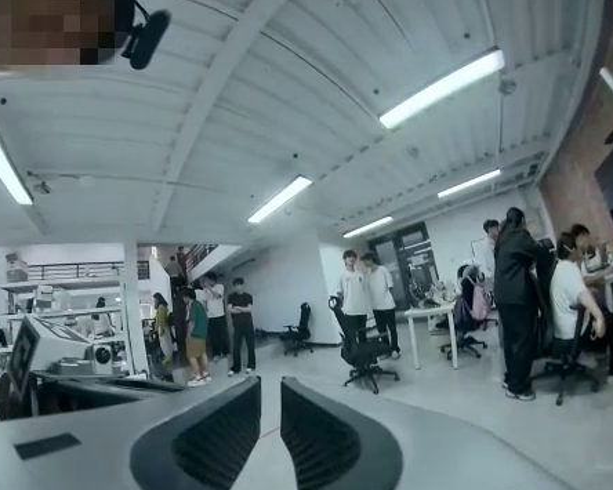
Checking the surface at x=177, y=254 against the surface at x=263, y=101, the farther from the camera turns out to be the surface at x=177, y=254.
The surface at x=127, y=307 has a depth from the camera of 2.42 m.
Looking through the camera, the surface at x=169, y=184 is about 2.13 m away.
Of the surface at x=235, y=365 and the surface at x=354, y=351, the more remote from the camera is the surface at x=235, y=365.
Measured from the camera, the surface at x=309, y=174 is 3.11 m away.
